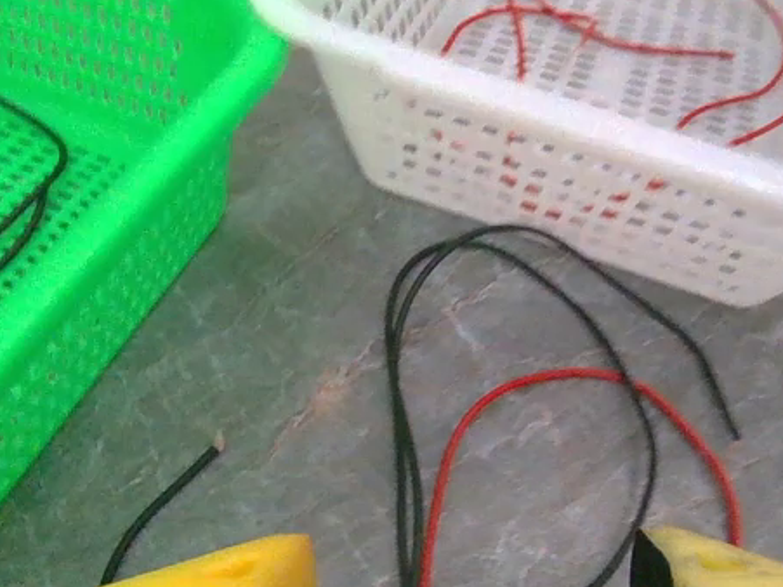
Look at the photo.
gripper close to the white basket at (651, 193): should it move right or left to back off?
left

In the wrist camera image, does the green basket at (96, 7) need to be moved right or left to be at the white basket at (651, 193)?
right

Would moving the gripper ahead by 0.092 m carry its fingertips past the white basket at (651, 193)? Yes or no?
No

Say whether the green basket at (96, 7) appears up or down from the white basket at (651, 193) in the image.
up

